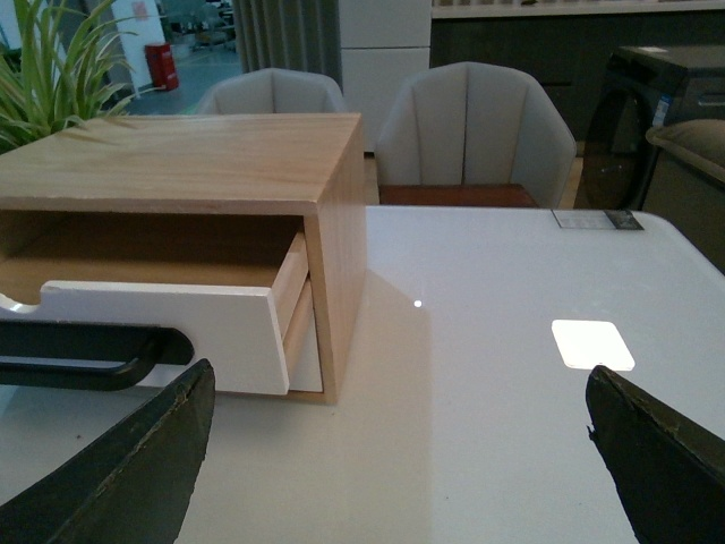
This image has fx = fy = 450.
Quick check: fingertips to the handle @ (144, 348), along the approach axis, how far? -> approximately 12.8 cm
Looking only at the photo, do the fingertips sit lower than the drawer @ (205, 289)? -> yes
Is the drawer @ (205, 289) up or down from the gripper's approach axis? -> down
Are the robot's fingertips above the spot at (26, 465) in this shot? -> yes
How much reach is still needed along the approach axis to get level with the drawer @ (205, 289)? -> approximately 14.0 cm
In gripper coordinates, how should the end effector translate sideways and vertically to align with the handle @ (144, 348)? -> left by 13.5 cm, down by 9.6 cm
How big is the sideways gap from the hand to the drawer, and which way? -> left by 9.7 cm
